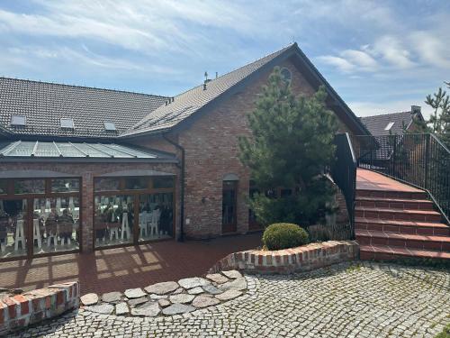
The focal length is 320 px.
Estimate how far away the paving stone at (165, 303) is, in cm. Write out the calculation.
Opposite edges: (158, 302), (171, 302)
True span: about 21.5 cm
Span in pixels = 171 - 158 = 13 px
Depth = focal length * true span / span in pixels = 320 * 21.5 / 13 = 529.2 cm
